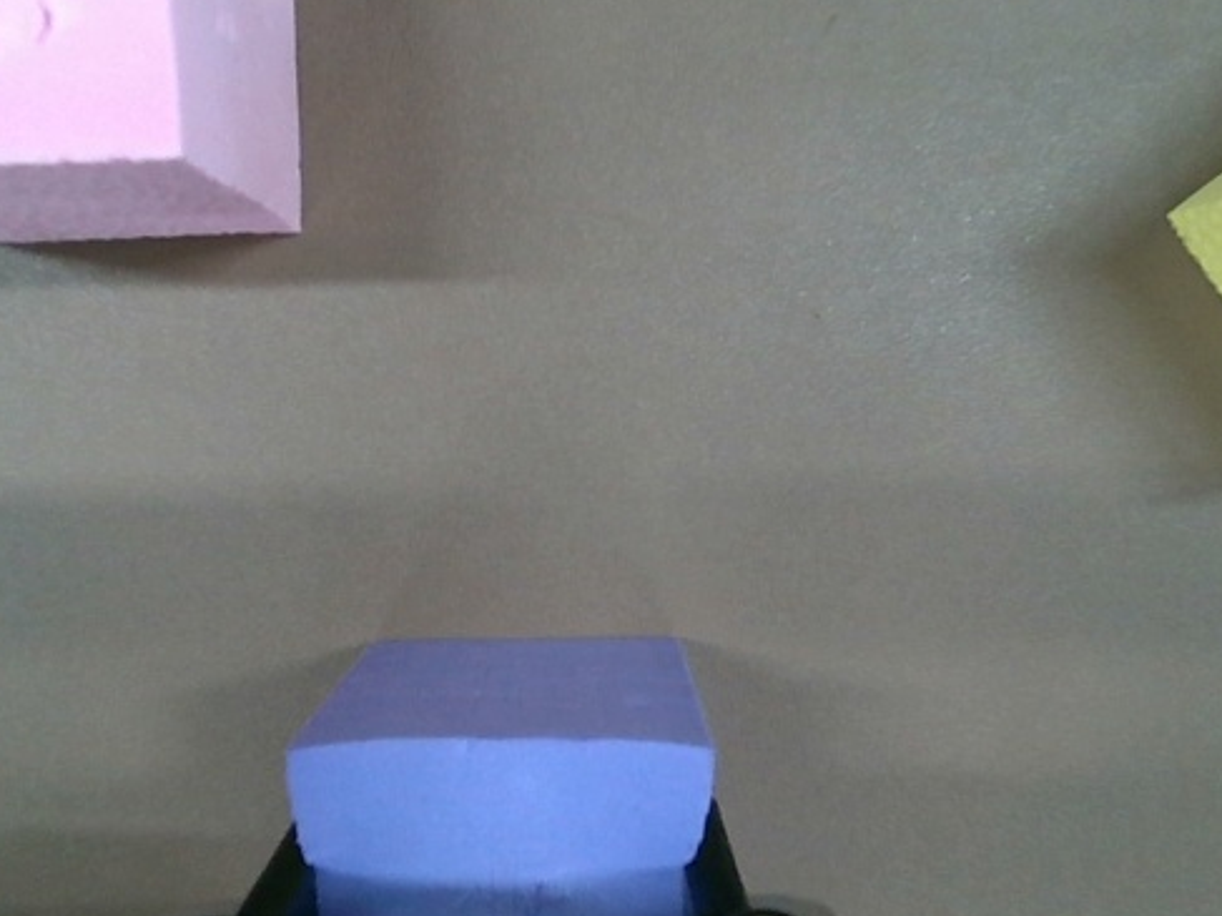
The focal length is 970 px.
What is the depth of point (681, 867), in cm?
13.2
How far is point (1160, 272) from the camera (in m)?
0.18
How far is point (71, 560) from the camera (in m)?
0.19
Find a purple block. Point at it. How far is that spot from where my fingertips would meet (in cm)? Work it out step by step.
Where the fingertips would meet: pixel (509, 845), depth ≈ 16.4 cm
Purple block: pixel (457, 761), depth ≈ 13.0 cm
Forward = object depth - fingertip depth = 13.0 - 16.4 = -3.4 cm
Right of the fingertips ≈ -0.5 cm
Down from the fingertips ≈ -2.4 cm
Straight-line distance = sqrt(forward^2 + right^2 + down^2) = sqrt((-3.4)^2 + (-0.5)^2 + (-2.4)^2) = 4.2 cm
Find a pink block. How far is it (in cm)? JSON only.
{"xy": [6, 61], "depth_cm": 12.3}
